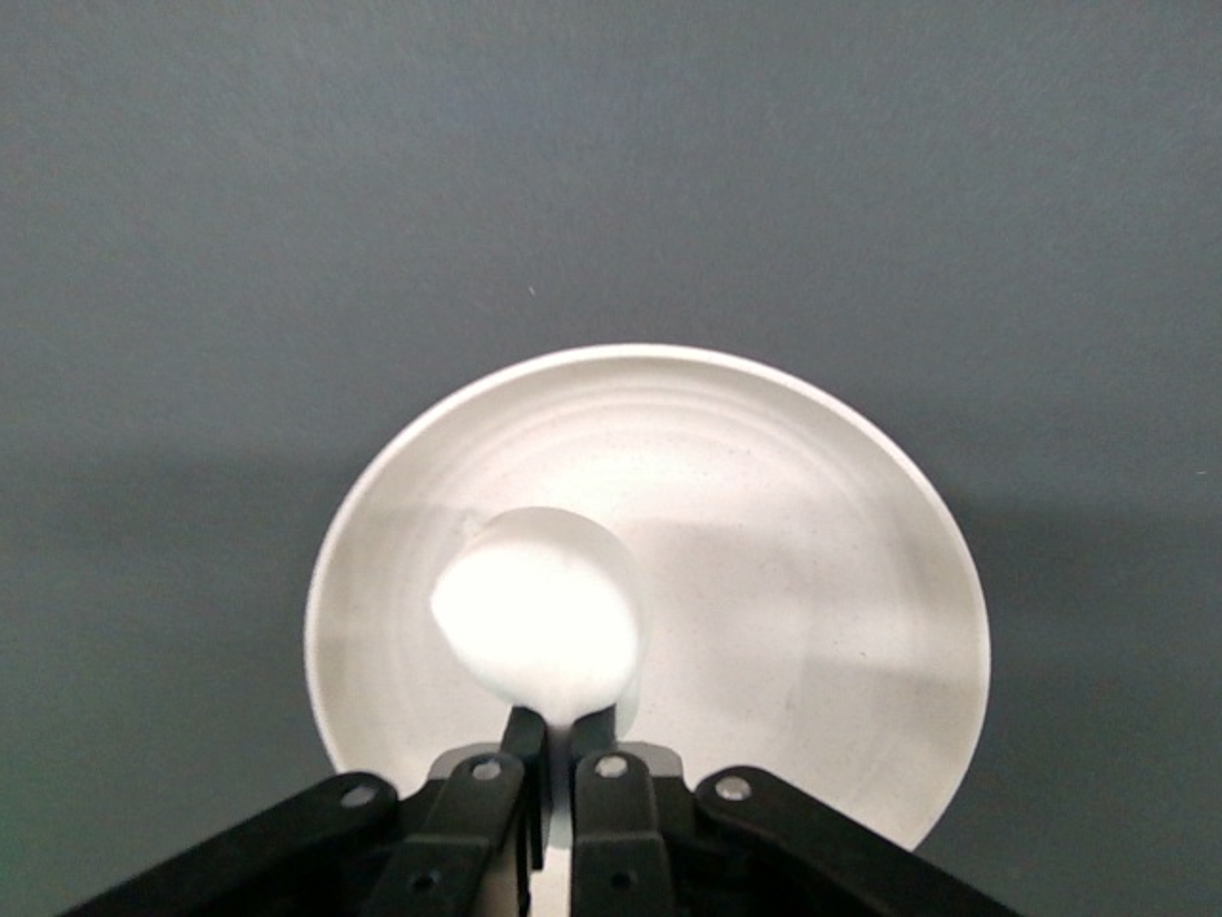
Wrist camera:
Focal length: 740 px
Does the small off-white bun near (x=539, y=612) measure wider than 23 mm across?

yes

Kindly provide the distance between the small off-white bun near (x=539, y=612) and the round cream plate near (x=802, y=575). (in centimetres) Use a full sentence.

A straight line from the small off-white bun near (x=539, y=612) to the round cream plate near (x=802, y=575) would be 11.6 cm long.

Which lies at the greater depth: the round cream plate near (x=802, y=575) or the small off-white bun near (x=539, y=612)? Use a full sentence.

Given the round cream plate near (x=802, y=575) and the small off-white bun near (x=539, y=612), the farther one from the lens is the round cream plate.

